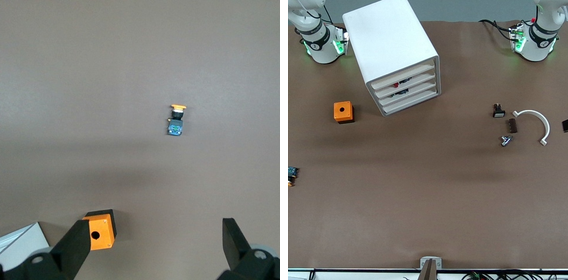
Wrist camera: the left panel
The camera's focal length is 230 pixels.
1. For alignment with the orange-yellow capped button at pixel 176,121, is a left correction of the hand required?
No
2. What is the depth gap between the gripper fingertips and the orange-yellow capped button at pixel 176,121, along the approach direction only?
420 mm forward.
